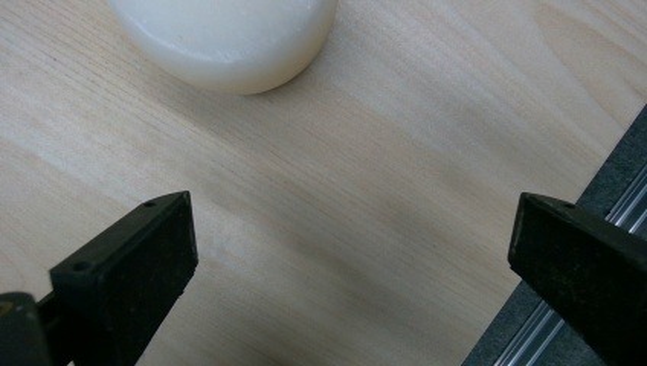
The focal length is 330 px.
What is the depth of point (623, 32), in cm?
12.6
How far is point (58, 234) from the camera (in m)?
0.126
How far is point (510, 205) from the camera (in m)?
0.133
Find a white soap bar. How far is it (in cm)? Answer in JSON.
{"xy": [222, 37], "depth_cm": 8.5}
